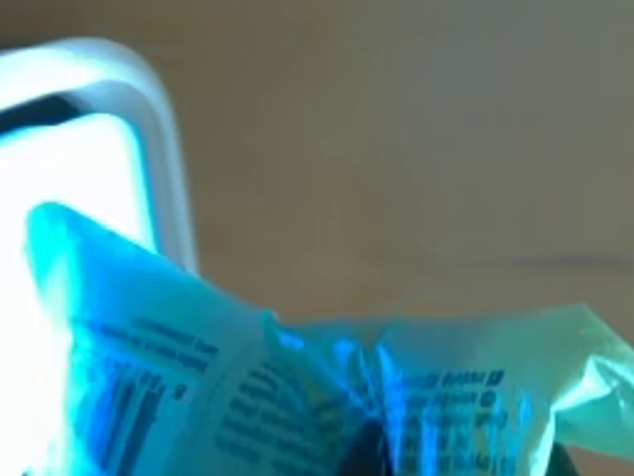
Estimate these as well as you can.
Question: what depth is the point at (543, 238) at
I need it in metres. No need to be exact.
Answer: roughly 0.23 m

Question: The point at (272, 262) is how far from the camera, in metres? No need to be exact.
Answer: roughly 0.26 m

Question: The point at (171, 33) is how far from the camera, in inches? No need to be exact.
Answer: roughly 9 in

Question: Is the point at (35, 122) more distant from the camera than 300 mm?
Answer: no

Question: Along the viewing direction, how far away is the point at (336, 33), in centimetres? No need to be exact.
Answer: roughly 22 cm

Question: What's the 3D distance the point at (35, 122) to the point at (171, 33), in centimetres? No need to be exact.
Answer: roughly 10 cm

